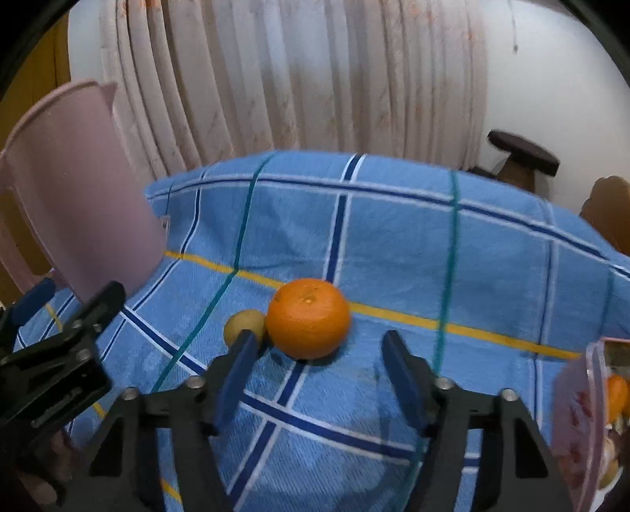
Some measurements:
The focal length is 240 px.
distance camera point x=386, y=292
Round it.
6 in
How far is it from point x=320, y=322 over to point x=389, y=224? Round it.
3 in
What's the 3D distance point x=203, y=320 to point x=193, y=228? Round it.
4 in
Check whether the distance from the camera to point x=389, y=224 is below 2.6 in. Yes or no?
No
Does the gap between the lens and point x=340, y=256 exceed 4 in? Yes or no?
Yes
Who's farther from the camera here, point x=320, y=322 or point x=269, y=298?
Point x=269, y=298
